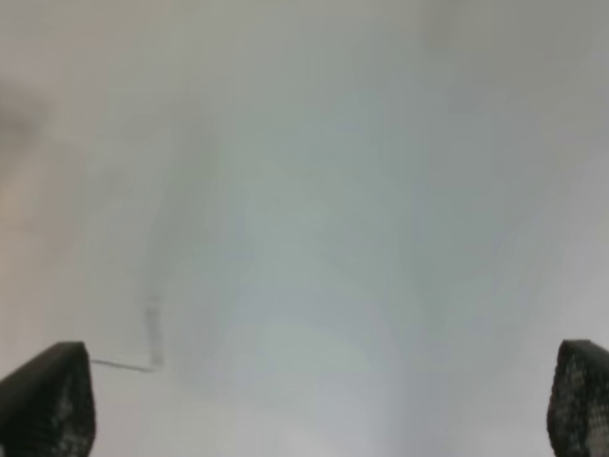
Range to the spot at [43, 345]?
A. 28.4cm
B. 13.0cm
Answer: A.
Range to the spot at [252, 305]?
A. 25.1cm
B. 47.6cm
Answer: A.
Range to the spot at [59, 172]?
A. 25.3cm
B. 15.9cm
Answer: A.
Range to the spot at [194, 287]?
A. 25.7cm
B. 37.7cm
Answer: A.
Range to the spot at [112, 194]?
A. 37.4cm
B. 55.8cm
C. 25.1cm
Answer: C.
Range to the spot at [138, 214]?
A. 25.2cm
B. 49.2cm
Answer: A.
